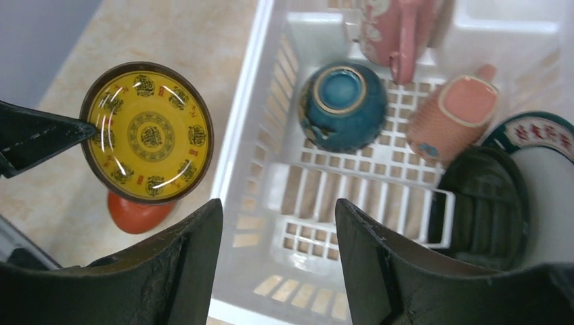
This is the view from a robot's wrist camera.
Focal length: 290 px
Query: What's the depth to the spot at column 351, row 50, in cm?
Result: 38.8
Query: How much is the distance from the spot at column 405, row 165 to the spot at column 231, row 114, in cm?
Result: 22.9
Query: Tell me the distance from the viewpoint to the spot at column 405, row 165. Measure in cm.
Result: 37.6
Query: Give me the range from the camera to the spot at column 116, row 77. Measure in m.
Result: 0.301
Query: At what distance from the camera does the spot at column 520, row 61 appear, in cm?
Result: 31.0
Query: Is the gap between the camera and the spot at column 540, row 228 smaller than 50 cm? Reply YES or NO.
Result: YES
